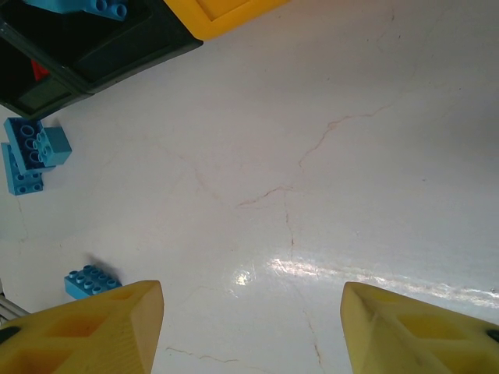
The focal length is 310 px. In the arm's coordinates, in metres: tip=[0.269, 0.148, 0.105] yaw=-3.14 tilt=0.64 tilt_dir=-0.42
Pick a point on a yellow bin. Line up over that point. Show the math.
Yellow bin: pixel (208, 19)
Where the gripper would land: (347, 217)
Gap right in the image ≈ -0.065 m
Gap up in the image ≈ 0.102 m
Image right, in the arm's axes = (cos(yaw), sin(yaw)) = (cos(-3.14), sin(-3.14)) = (-1.000, -0.002)
Image up, in the arm's axes = (-sin(yaw), cos(yaw)) = (0.002, -1.000)
Move = gap right × image right + gap up × image up = -0.065 × (-1.000, -0.002) + 0.102 × (0.002, -1.000) = (0.065, -0.102) m
Target = tip + move = (0.269, 0.148) + (0.065, -0.102) = (0.334, 0.046) m
Distance to move = √(0.065² + (-0.102)²) = 0.121 m
Lined up to begin with (within 0.02 m)? 0.121 ≥ 0.02, so no
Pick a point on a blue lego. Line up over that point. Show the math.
Blue lego: pixel (86, 282)
Where the gripper would land: (347, 217)
Gap right in the image ≈ -0.261 m
Gap up in the image ≈ -0.119 m
Image right, in the arm's axes = (cos(yaw), sin(yaw)) = (cos(-3.14), sin(-3.14)) = (-1.000, -0.002)
Image up, in the arm's axes = (-sin(yaw), cos(yaw)) = (0.002, -1.000)
Move = gap right × image right + gap up × image up = -0.261 × (-1.000, -0.002) + (-0.119) × (0.002, -1.000) = (0.261, 0.120) m
Target = tip + move = (0.269, 0.148) + (0.261, 0.120) = (0.530, 0.268) m
Distance to move = √(0.261² + 0.120²) = 0.287 m
Lined up to begin with (within 0.02 m)? 0.287 ≥ 0.02, so no
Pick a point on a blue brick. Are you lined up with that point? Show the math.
Blue brick: pixel (52, 146)
Where the gripper would land: (347, 217)
Gap right in the image ≈ -0.305 m
Gap up in the image ≈ 0.023 m
Image right, in the arm's axes = (cos(yaw), sin(yaw)) = (cos(-3.14), sin(-3.14)) = (-1.000, -0.002)
Image up, in the arm's axes = (-sin(yaw), cos(yaw)) = (0.002, -1.000)
Move = gap right × image right + gap up × image up = -0.305 × (-1.000, -0.002) + 0.023 × (0.002, -1.000) = (0.305, -0.022) m
Target = tip + move = (0.269, 0.148) + (0.305, -0.022) = (0.574, 0.126) m
Distance to move = √(0.305² + (-0.022)²) = 0.306 m
Lined up (within 0.02 m)? 0.306 ≥ 0.02, so no
